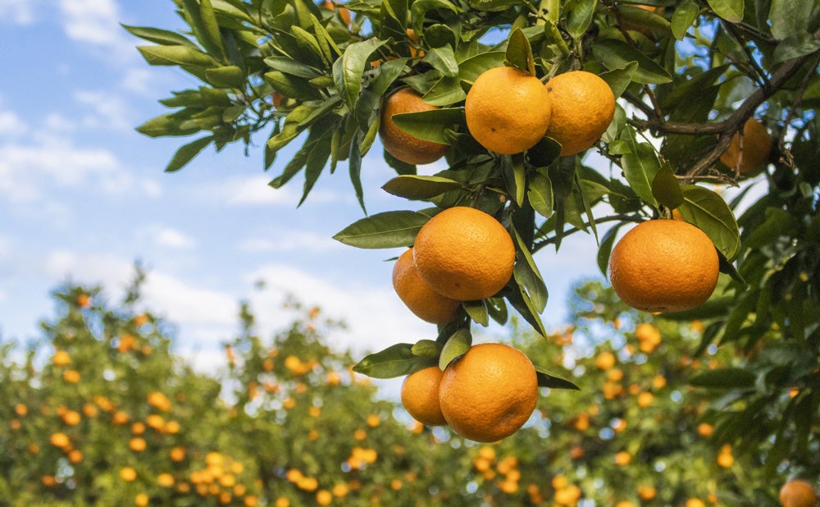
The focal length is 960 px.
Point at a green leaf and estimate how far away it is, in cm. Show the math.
Position in the image: (383, 230)
Opposite edges: (334, 239), (429, 219)
Span in the image = √((429 - 334)² + (239 - 219)²) = 97 px
True span ≈ 6.3 cm
Depth = focal length · true span / span in the image = 960 · 6.3 / 97 = 62.4 cm
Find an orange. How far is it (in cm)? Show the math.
Position in the image: (664, 267)
Opposite edges: (609, 269), (718, 263)
Span in the image = √((718 - 609)² + (269 - 263)²) = 109 px
True span ≈ 6.9 cm
Depth = focal length · true span / span in the image = 960 · 6.9 / 109 = 60.8 cm
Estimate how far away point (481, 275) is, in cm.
58.0
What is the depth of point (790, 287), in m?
0.811
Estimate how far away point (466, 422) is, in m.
0.586
